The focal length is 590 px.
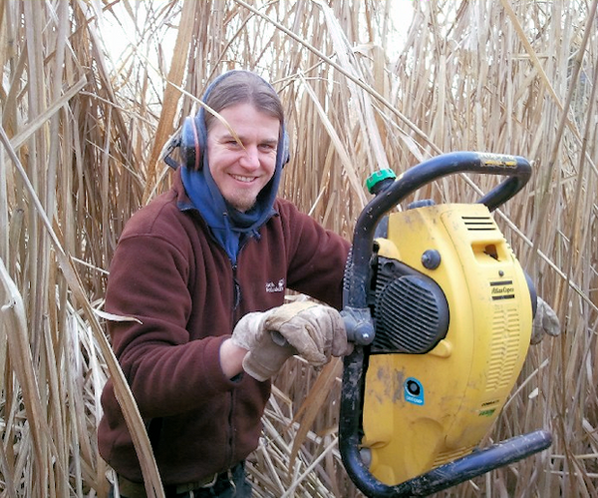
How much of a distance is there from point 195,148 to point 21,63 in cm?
43

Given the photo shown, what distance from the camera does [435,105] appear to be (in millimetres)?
1560

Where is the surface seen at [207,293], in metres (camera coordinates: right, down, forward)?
(-0.18, 0.09, 1.17)

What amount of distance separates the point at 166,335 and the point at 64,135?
36 centimetres

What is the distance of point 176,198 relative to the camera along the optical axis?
46.4 inches

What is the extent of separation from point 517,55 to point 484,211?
73 centimetres

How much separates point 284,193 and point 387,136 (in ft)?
1.18

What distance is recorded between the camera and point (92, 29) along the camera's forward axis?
3.09ft

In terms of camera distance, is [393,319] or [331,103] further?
[331,103]

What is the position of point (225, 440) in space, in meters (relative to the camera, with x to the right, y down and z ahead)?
(-0.15, 0.39, 1.20)

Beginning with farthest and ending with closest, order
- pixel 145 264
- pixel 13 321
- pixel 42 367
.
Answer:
pixel 145 264, pixel 42 367, pixel 13 321

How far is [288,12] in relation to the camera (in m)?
1.63

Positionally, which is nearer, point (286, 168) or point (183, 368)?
point (183, 368)

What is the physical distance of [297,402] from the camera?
5.66 feet

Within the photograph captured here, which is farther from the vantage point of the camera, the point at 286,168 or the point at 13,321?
the point at 286,168

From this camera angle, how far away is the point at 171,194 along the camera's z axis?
119 centimetres

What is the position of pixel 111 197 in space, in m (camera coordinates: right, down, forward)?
(-0.54, -0.15, 1.72)

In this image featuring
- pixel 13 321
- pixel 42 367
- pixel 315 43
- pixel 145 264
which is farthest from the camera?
pixel 315 43

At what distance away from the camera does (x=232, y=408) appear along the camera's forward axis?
1.21 m

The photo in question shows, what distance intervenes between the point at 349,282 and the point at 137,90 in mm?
1136

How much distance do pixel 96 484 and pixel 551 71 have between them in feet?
4.42

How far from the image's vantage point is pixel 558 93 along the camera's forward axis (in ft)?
4.34

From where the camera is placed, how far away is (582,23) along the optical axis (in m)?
1.51
